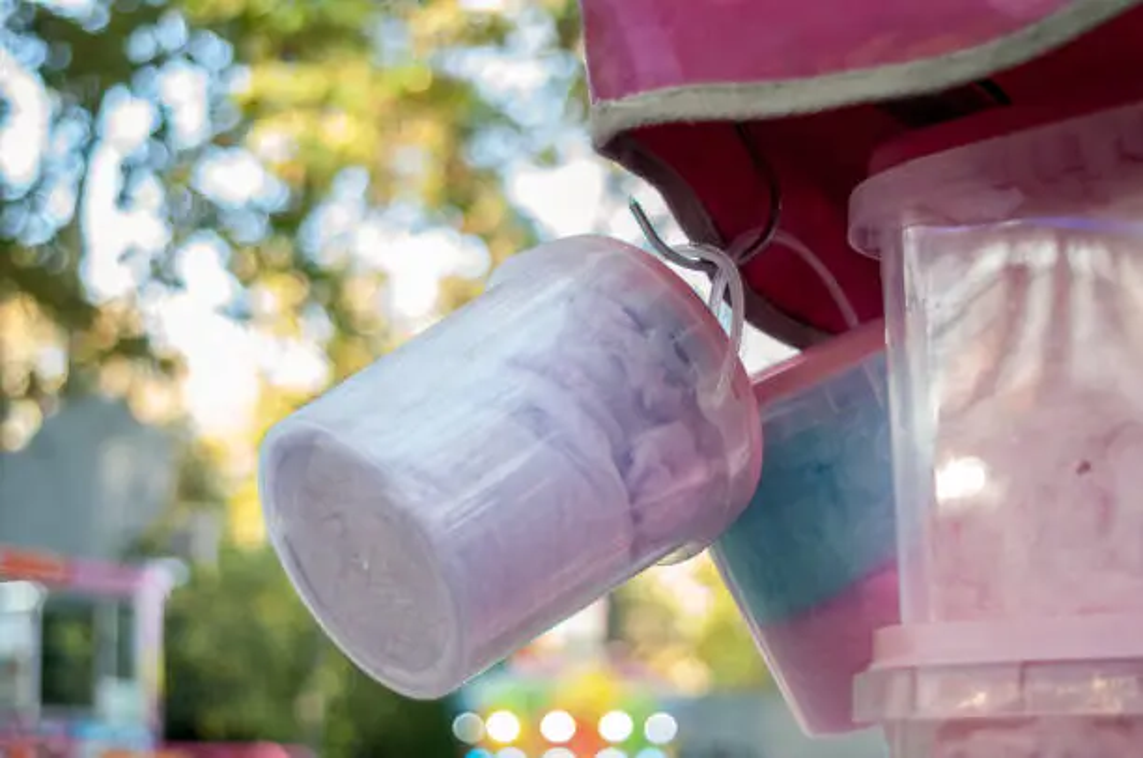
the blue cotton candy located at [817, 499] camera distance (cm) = 86.9
